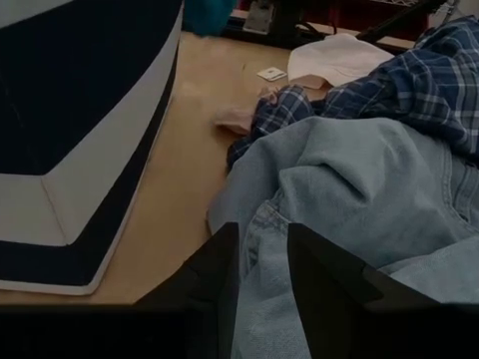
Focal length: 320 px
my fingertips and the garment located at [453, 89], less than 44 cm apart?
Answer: yes
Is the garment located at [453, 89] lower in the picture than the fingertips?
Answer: no
